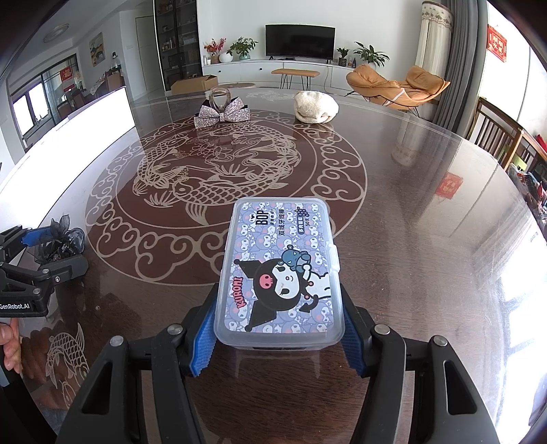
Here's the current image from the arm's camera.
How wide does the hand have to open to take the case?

2.2 inches

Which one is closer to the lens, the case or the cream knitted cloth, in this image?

The case

